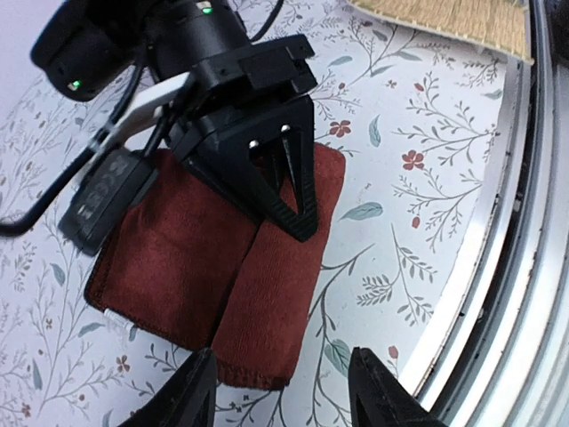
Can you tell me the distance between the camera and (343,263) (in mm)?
194

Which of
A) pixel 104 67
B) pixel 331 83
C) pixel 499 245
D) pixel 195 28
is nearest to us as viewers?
pixel 195 28

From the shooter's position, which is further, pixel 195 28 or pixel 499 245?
pixel 499 245

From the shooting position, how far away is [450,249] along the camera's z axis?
18.2cm

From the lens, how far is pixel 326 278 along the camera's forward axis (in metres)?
0.192

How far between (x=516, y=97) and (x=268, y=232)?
0.266 metres

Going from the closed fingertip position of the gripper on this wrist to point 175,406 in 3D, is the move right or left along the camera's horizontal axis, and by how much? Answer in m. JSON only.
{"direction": "left", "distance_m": 0.026}

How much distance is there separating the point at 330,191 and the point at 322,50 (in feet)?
0.574

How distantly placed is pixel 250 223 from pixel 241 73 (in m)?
0.111

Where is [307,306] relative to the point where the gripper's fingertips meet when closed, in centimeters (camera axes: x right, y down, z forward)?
(1.4, 0.2, 6.9)

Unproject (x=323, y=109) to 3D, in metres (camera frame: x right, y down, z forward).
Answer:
(0.035, -0.084, 0.245)

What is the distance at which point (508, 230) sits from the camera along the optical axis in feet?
0.627

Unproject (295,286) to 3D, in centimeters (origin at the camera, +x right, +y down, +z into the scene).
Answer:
(0.7, 4.1, 15.8)

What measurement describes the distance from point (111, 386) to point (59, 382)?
70 millimetres

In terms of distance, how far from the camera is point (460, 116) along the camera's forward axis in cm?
21.9

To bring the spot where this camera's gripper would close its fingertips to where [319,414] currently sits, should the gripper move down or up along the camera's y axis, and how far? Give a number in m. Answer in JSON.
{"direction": "down", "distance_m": 0.076}

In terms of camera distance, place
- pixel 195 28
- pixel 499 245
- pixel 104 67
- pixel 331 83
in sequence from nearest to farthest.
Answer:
pixel 195 28 < pixel 104 67 < pixel 499 245 < pixel 331 83

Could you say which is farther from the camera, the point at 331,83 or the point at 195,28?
the point at 331,83

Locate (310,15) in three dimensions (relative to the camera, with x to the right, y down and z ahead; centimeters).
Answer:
(3.4, -22.7, 30.4)

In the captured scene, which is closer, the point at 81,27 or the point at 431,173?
the point at 81,27

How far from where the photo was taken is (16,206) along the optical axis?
0.943 ft

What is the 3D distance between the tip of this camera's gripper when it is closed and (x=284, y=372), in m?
0.061

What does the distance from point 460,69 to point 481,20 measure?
0.297ft

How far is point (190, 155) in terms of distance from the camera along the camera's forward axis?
16.2 cm

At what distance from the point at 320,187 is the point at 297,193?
0.71 inches

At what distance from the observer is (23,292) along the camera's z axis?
0.236 m

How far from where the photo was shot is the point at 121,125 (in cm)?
11.3
